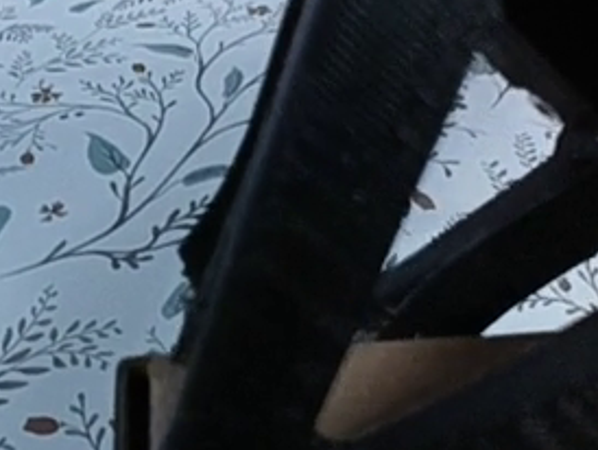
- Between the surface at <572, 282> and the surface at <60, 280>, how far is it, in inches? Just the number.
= 6.8
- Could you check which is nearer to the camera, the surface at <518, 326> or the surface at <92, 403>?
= surface at <92, 403>
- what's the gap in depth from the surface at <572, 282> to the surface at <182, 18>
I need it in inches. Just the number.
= 5.6
